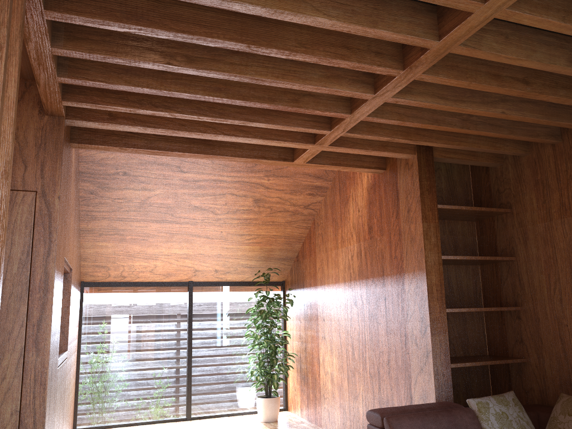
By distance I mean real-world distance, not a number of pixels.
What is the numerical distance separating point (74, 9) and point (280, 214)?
3.56 m

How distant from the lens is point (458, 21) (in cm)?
202

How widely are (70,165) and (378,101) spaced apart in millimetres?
2099

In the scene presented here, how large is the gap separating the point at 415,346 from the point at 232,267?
2.77m

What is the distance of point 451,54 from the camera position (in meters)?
2.52

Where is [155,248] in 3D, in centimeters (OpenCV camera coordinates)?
(-149, 34, 529)

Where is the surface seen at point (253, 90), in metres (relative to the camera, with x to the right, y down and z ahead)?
(-0.22, -0.69, 2.71)

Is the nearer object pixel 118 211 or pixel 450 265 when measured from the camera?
pixel 450 265

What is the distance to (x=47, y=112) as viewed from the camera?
276 cm

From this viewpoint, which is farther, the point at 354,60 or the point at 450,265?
the point at 450,265

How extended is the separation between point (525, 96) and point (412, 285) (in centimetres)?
155

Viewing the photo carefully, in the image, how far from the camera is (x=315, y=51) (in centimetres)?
224

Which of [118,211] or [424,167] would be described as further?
[118,211]

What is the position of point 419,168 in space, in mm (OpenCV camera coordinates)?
(929, -358, 3660)

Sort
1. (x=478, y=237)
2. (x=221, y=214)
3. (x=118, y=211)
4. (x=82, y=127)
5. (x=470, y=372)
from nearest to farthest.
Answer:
(x=82, y=127)
(x=470, y=372)
(x=478, y=237)
(x=118, y=211)
(x=221, y=214)

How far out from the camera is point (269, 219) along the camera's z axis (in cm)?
531

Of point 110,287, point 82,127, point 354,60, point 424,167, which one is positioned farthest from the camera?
point 110,287

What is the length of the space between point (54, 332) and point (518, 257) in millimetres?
3255

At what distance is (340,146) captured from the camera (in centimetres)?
348

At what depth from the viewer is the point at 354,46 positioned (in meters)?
2.32

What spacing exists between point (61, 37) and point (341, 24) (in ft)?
3.92

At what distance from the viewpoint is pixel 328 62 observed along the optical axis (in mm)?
2294

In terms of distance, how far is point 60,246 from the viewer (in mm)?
2909
